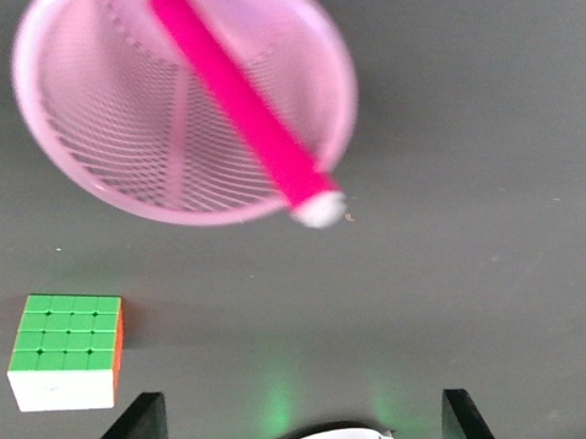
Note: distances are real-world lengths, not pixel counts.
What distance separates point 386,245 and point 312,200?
234mm

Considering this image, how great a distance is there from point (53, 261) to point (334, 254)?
7.32 inches

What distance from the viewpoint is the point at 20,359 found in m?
0.306

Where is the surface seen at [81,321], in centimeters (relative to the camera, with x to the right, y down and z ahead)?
(-14.2, 7.0, 33.1)

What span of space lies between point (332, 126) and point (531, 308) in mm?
380

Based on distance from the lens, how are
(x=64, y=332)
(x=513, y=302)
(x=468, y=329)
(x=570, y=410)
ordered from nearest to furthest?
(x=64, y=332) → (x=513, y=302) → (x=468, y=329) → (x=570, y=410)

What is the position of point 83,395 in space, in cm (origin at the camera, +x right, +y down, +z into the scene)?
(-14.0, 11.9, 32.7)

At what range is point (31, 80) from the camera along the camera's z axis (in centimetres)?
12.9

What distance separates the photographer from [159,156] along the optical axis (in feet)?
0.596

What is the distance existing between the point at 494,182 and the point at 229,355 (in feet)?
0.901

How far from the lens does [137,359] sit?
422 millimetres

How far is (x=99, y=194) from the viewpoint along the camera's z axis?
6.19 inches

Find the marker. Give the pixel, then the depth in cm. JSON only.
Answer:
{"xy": [234, 102], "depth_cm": 13.9}

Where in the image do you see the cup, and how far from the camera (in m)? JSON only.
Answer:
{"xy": [99, 151], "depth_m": 0.161}

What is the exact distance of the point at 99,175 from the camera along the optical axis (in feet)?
0.515

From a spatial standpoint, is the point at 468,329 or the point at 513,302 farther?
the point at 468,329

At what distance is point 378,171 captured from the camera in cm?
29.1

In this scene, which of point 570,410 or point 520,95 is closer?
point 520,95

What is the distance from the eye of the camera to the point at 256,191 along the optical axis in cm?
16.8
